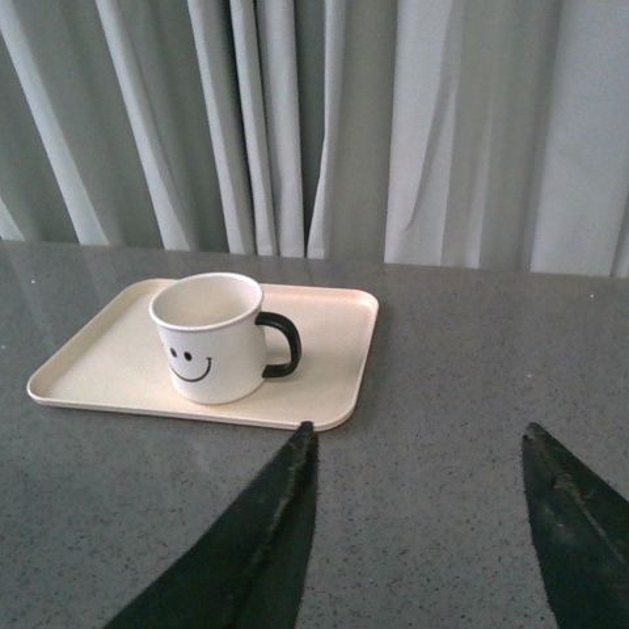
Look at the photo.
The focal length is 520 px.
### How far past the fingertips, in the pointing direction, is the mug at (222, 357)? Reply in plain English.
The axial distance from the jaws to the mug at (222, 357) is 11.1 inches.

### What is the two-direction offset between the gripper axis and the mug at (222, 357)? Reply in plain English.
Aligning the claw with the mug at (222, 357) in the gripper's frame takes 5.4 inches left and 6.8 inches down.

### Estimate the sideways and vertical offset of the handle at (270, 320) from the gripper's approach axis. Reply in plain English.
The in-plane displacement from the gripper axis to the handle at (270, 320) amounts to 3.9 inches left and 6.0 inches down.

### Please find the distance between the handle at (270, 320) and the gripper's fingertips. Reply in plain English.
Right now, the handle at (270, 320) is 14.1 inches from the gripper tips.

